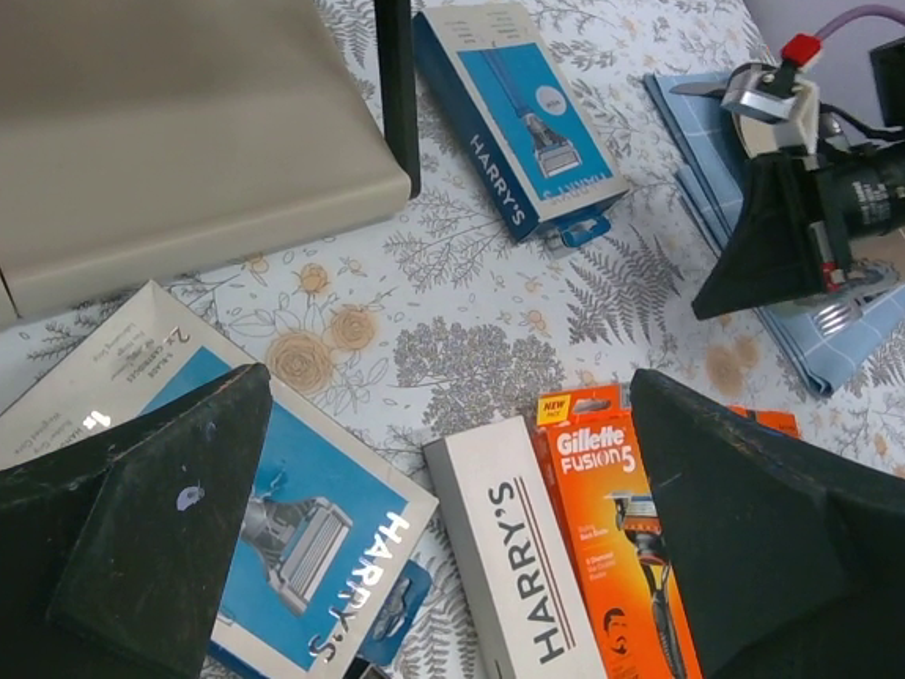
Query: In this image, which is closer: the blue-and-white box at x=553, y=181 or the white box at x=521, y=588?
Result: Of the blue-and-white box at x=553, y=181 and the white box at x=521, y=588, nearest the camera position is the white box.
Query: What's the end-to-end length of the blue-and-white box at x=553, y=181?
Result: The overall length of the blue-and-white box at x=553, y=181 works out to 0.210 m.
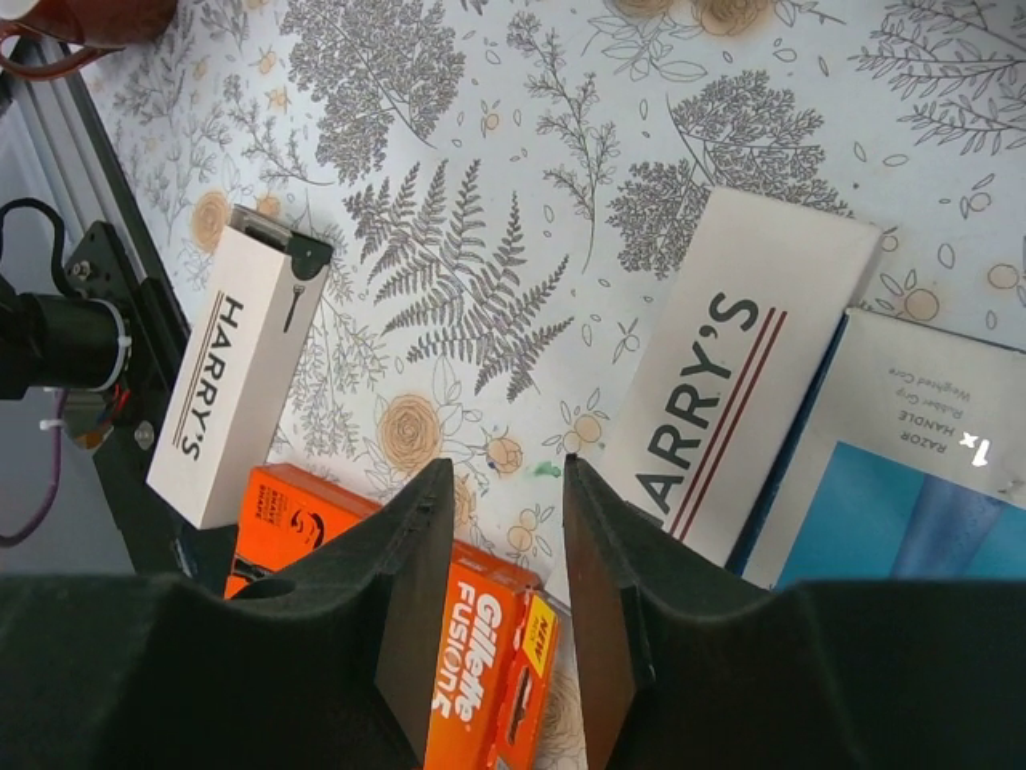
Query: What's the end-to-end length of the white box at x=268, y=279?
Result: The overall length of the white box at x=268, y=279 works out to 0.173 m.
